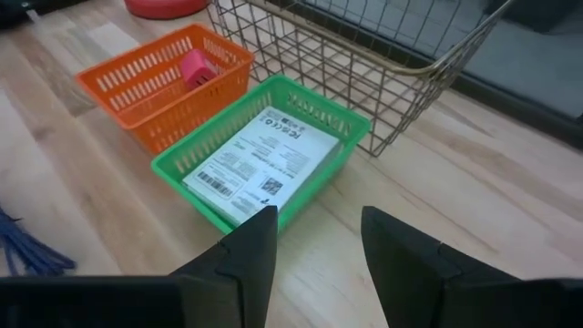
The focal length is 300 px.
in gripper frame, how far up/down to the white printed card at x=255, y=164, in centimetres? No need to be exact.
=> down by 3
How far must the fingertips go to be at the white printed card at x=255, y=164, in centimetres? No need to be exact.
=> 15
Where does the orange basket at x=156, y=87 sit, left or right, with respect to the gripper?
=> left
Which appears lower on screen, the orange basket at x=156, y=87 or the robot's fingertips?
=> the robot's fingertips
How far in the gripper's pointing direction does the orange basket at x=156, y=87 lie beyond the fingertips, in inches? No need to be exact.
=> 11
